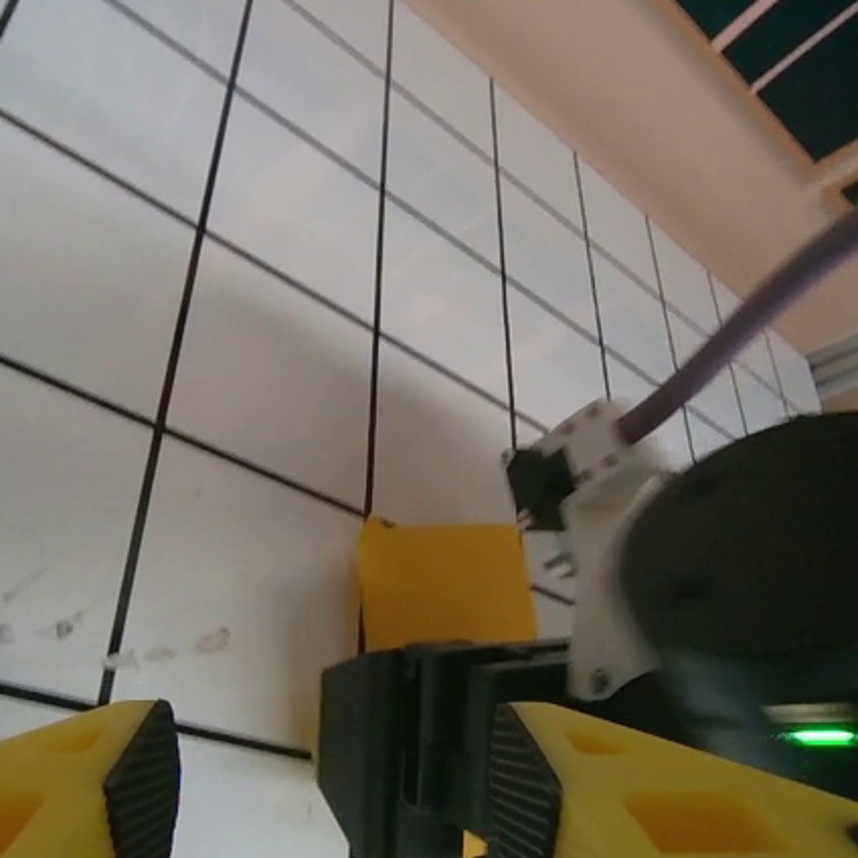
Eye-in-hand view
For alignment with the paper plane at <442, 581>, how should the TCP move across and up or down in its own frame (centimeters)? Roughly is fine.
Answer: It's 5 centimeters right and 12 centimeters down.
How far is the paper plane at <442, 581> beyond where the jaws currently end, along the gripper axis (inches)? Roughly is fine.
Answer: 8 inches in the pointing direction.
